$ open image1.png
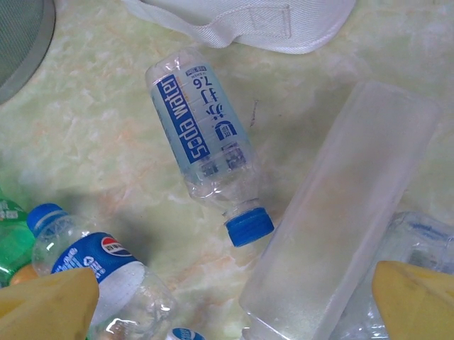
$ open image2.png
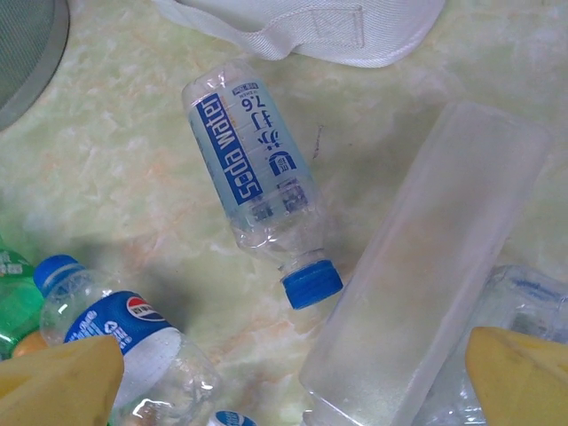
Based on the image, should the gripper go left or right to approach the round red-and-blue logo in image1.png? left
